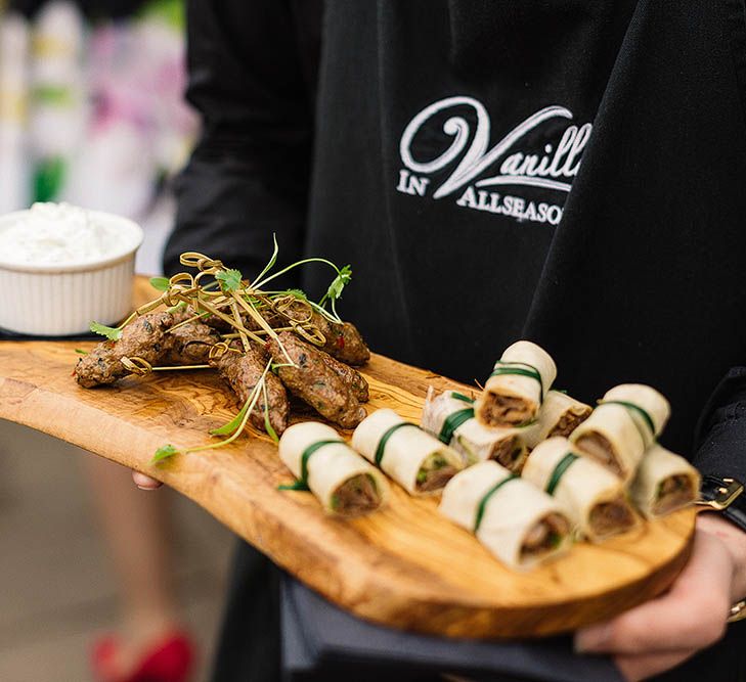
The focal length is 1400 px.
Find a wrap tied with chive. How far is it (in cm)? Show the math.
Location: (507, 514)
Opposite edges: (449, 482), (565, 549)
Size in the image = sqrt((565 - 449)^2 + (549 - 482)^2) = 134 px
Actual size: about 5.2 cm
Distance from the camera = focal length * actual size / size in the image = 1400 * 5.2 / 134 = 54.3 cm
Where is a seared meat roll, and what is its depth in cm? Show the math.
Location: (315, 380)
Opposite edges: (270, 338), (358, 423)
Size in the image = sqrt((358 - 270)^2 + (423 - 338)^2) = 122 px
Actual size: about 5.6 cm
Distance from the camera = focal length * actual size / size in the image = 1400 * 5.6 / 122 = 64.3 cm
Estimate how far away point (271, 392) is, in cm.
63.1
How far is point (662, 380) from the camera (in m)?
0.684
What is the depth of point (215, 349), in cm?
65.5
